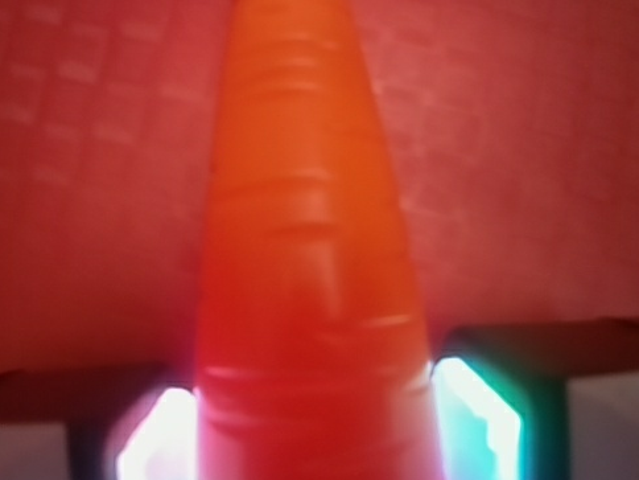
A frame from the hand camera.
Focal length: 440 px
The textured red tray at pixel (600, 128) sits 2.9 in from the camera.
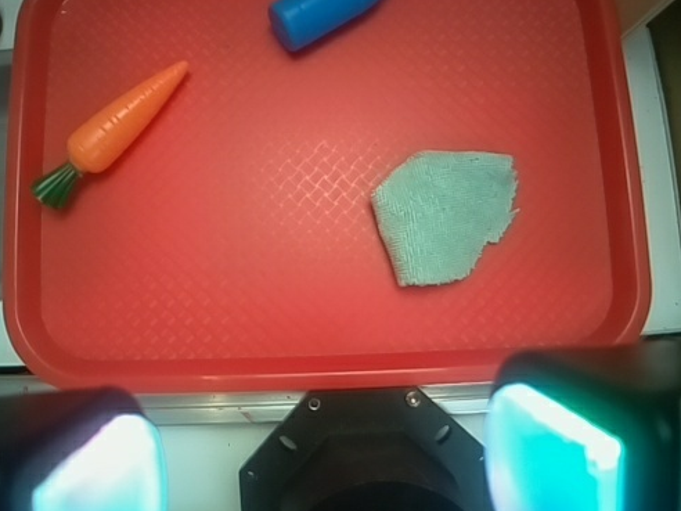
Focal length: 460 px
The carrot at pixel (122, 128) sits 10.8 in from the camera.
